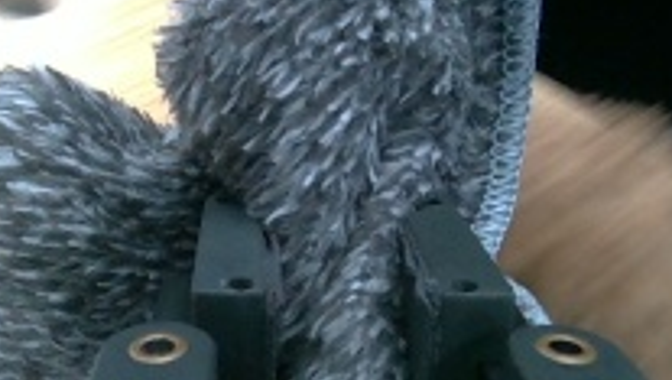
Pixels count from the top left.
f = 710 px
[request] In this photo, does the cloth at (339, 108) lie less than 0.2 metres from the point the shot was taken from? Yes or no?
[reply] yes
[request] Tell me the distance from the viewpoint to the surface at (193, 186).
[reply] 10.8 centimetres
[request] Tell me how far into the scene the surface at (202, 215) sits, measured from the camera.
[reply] 10.0 centimetres
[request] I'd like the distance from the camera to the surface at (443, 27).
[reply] 11.4 centimetres
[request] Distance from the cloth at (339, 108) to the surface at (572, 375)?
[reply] 4.9 centimetres
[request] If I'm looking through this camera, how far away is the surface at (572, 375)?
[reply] 7.3 centimetres
